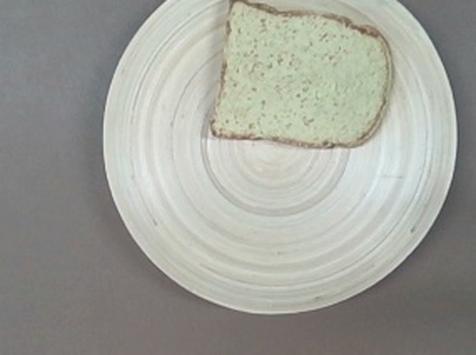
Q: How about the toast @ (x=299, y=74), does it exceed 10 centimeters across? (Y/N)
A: Y
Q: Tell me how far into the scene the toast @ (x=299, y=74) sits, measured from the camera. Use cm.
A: 54.6
